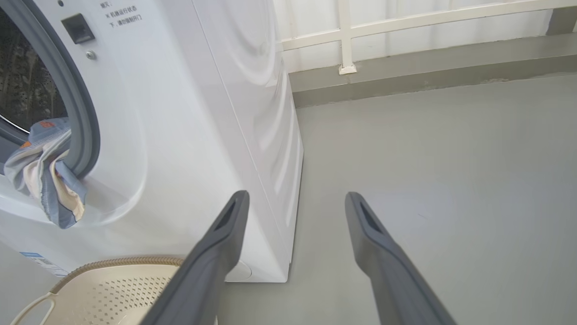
Work out how far the spot at pixel [41, 277] is from the camera's viewpoint. Report lengths in millimetres. Digits only. -> 575
With the spot at pixel [54, 66] as zero, what's the depth of the spot at pixel [477, 198] in millimetres? Digits only. -> 233
Which has the larger depth value, the spot at pixel [146, 159] or the spot at pixel [392, 136]? -> spot at pixel [392, 136]
Depth of the spot at pixel [34, 136] from the viewer in millimetres? Digits only. -> 322
